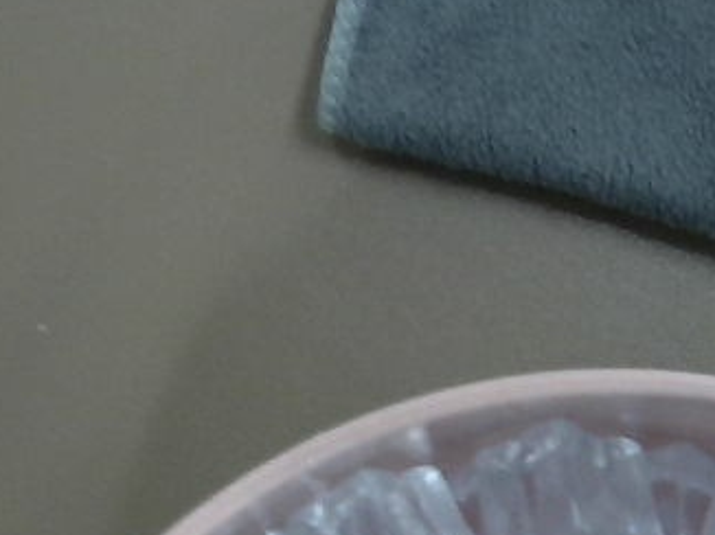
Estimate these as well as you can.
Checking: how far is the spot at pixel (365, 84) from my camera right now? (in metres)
0.236 metres
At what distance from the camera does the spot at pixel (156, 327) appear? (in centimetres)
24.2 centimetres
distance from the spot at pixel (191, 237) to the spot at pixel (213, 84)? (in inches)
1.5 inches
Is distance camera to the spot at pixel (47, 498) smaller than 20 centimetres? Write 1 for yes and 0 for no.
0
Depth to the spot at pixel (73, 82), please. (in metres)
0.253 metres
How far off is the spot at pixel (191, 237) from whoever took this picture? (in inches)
9.7 inches
